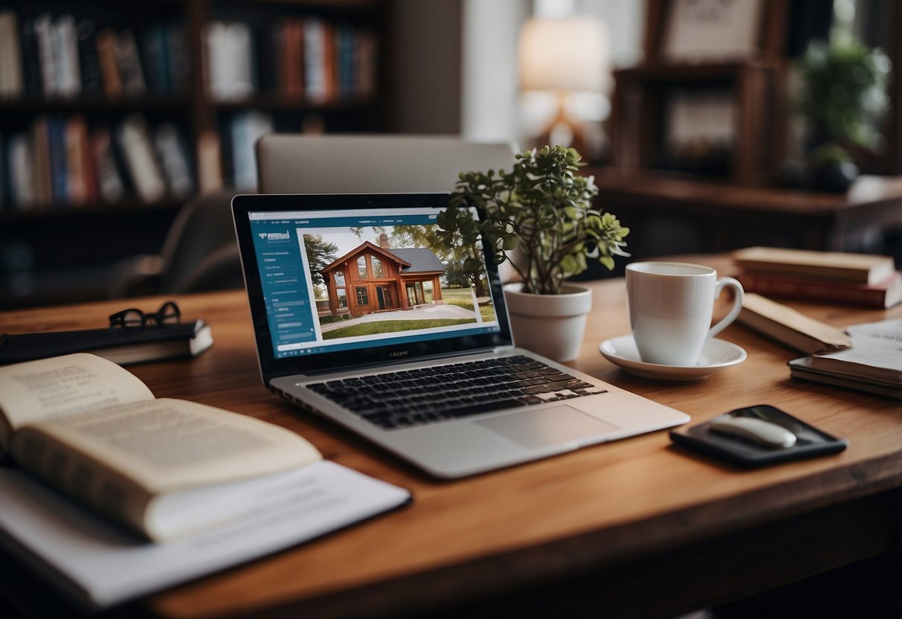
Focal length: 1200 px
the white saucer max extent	13 cm
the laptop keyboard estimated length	24 cm
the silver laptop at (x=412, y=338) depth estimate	107 cm
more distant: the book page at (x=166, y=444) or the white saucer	the white saucer
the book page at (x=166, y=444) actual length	21 cm
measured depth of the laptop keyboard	98 cm
